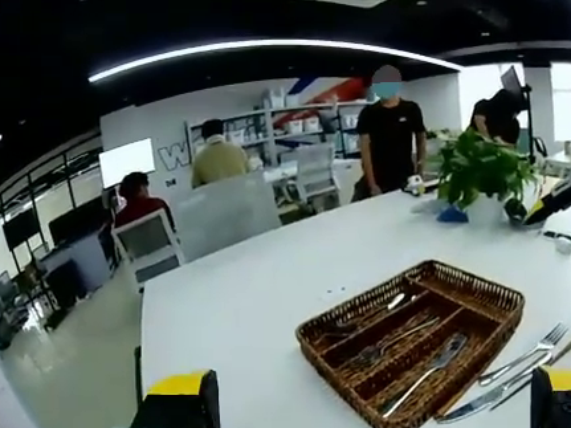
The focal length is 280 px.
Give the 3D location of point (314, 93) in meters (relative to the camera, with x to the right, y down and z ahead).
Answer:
(0.456, -2.464, 5.342)

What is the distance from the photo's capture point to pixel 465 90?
4.433m

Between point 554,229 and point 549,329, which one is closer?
point 549,329

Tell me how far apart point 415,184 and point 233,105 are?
178.94 inches

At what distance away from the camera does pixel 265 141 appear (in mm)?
5207

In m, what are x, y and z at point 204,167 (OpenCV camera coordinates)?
(-0.677, -0.386, 2.222)

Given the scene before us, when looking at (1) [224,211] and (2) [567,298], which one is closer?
(2) [567,298]

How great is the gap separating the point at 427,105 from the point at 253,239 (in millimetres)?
5834

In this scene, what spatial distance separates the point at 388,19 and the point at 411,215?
3.684 m

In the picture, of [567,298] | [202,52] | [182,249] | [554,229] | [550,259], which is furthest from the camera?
[202,52]

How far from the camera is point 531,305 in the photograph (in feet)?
1.192

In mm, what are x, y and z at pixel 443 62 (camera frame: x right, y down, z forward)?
(2785, -3138, 4300)

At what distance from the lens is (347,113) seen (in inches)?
210.30

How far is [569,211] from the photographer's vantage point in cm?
71.3

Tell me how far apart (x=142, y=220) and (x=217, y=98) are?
389.0 cm

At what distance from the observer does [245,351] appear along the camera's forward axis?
487 millimetres

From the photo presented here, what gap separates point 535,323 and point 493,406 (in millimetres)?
211

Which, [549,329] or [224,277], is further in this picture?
[224,277]

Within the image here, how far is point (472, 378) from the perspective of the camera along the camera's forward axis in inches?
11.10

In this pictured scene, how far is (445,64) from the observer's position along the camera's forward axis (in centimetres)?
431.8

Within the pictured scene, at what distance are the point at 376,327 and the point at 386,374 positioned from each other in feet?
0.343

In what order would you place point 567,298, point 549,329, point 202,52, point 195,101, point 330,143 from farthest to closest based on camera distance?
point 195,101
point 202,52
point 330,143
point 567,298
point 549,329

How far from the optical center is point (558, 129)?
9.606 feet
